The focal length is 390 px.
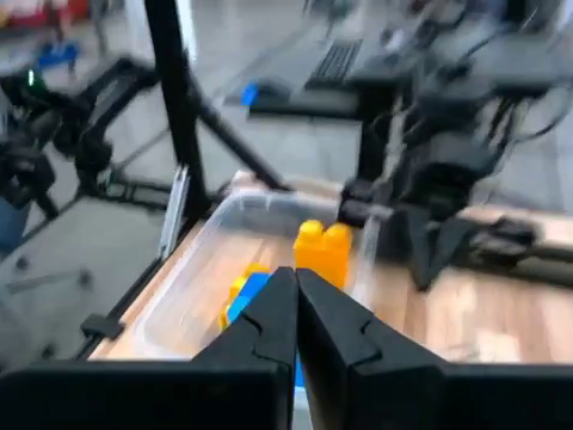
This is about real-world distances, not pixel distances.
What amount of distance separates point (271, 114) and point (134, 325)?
2.147 ft

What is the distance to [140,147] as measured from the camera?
282.6 cm

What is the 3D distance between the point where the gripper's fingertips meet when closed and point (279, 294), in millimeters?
24

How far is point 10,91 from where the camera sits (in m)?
0.567

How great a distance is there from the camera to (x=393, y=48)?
1.084 metres

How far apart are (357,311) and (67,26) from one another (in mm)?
4786

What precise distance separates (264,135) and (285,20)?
289.8 centimetres

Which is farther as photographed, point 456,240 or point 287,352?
point 456,240

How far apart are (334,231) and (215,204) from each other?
0.319 m

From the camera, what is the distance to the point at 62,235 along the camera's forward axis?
6.534 ft

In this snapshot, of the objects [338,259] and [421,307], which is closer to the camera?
[338,259]

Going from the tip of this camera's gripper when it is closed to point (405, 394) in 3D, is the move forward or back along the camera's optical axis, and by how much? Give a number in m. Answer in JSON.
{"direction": "back", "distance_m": 0.065}

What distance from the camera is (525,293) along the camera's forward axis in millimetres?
553

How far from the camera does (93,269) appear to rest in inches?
70.23

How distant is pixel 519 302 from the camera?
1.770 feet

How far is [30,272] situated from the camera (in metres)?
1.764

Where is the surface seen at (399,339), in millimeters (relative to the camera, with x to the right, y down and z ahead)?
(19, 21, 67)

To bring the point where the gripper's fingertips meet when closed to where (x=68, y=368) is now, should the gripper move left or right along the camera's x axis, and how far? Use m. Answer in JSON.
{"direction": "left", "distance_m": 0.022}

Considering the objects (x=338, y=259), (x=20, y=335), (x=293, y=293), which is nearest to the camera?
(x=293, y=293)

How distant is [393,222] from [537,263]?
33.2cm

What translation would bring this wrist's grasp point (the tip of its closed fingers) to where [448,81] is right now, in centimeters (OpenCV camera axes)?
(15.5, -15.0, 28.3)

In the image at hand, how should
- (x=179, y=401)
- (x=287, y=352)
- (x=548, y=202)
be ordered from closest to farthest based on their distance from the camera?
(x=179, y=401), (x=287, y=352), (x=548, y=202)

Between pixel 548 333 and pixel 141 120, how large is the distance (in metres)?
3.314

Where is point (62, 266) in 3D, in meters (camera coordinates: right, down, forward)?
(-1.088, 0.252, 1.800)

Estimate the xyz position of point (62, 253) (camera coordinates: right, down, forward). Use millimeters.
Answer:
(-1133, 196, 1874)

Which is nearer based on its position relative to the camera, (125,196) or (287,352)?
(287,352)

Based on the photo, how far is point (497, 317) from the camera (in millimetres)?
521
